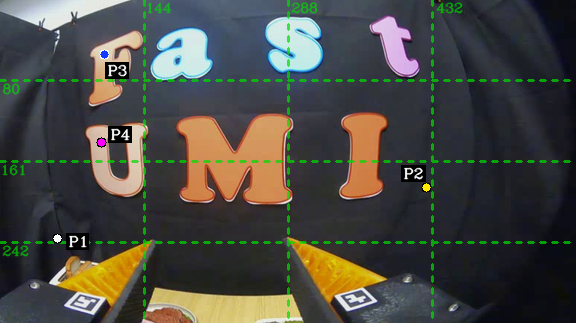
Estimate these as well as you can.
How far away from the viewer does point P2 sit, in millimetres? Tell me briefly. It's 758 millimeters away.
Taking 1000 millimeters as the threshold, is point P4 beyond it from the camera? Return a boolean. false
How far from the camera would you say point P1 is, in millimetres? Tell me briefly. Roughly 653 millimeters.
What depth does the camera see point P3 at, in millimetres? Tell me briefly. 644 millimeters or so.
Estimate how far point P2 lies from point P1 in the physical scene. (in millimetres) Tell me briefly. Just about 1508 millimeters.
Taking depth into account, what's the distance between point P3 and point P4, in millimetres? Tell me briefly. Approximately 411 millimeters.
